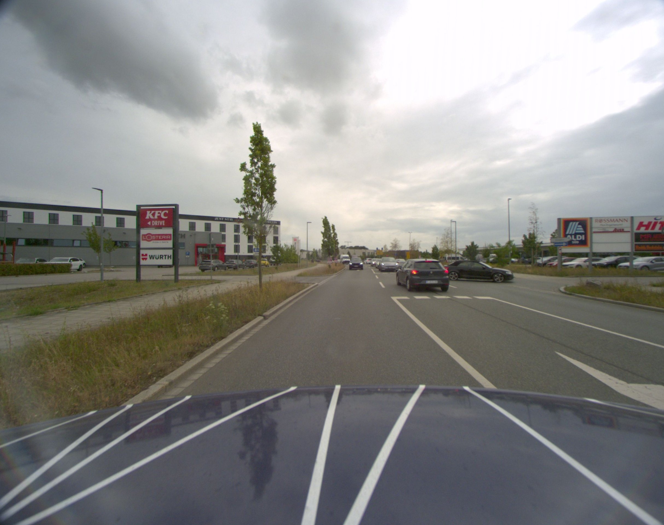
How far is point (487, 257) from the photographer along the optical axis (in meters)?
43.2

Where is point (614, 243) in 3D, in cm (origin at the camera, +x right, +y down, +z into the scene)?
(2212, -151, 1893)

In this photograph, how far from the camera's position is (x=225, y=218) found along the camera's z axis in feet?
256

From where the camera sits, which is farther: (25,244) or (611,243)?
(25,244)

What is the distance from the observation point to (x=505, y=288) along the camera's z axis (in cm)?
1292

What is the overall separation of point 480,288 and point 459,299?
463 centimetres

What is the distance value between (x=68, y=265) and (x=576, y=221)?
4814 centimetres

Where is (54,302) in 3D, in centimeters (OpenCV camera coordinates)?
(-1240, 178, 1148)

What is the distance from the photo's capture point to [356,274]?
23.6 m

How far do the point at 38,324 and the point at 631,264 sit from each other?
33.0 metres

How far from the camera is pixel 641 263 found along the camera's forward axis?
2143cm

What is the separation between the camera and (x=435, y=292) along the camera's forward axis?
11.2 metres

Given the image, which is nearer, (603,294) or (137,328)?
(137,328)

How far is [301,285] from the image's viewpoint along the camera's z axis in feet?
49.5

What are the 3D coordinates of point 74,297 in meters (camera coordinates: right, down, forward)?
(-12.02, 1.61, 11.97)

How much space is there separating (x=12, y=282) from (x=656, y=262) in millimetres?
51434

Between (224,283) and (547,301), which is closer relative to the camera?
(547,301)

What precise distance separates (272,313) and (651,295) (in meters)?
13.7

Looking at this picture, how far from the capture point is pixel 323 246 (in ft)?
101

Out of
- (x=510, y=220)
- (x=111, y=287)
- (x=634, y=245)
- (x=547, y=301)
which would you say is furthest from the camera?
(x=510, y=220)

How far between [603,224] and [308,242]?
32.5 metres

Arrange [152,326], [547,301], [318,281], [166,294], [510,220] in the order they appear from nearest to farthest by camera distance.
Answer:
[152,326]
[547,301]
[166,294]
[318,281]
[510,220]

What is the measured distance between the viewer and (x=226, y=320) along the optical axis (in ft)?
19.3
